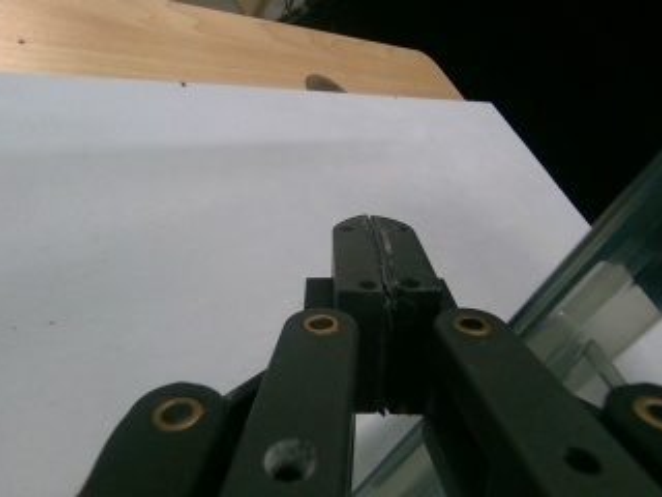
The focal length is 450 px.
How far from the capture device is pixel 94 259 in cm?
15.3

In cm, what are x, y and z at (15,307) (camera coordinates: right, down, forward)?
(-9.4, 1.8, 13.1)

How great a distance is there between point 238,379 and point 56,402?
2.24 inches

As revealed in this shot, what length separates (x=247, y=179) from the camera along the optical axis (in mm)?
219

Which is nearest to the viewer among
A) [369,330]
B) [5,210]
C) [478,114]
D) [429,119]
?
[369,330]

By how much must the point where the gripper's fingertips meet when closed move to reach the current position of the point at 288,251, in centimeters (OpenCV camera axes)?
(-2.7, -0.6, 9.5)

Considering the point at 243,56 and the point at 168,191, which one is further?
the point at 243,56

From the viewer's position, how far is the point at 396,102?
0.369 meters

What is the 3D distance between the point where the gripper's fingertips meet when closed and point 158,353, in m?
0.079

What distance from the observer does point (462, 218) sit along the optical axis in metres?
0.326

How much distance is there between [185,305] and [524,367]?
0.129m

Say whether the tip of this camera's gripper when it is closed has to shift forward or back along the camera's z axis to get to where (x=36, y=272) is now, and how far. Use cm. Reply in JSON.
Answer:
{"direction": "forward", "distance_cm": 2.6}

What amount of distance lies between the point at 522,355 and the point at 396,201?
226mm

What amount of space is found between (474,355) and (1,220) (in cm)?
15.1

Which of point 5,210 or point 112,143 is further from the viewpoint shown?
point 112,143

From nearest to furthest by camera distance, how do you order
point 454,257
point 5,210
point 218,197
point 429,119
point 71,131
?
point 5,210
point 71,131
point 218,197
point 454,257
point 429,119

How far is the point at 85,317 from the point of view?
0.141 meters

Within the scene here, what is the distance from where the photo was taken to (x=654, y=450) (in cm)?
5.1

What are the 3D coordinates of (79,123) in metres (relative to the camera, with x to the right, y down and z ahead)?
(-0.103, -0.051, 0.180)

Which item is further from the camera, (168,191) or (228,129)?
(228,129)

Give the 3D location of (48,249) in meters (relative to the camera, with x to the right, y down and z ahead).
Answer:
(-0.093, 0.000, 0.146)

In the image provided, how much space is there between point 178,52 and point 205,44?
0.028 meters

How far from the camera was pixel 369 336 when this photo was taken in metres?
0.081

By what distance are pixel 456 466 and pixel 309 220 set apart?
169mm

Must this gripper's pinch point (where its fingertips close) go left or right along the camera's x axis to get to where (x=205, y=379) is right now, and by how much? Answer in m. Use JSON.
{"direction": "left", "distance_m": 0.050}

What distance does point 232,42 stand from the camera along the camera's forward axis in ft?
1.049

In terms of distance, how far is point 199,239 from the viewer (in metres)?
0.184
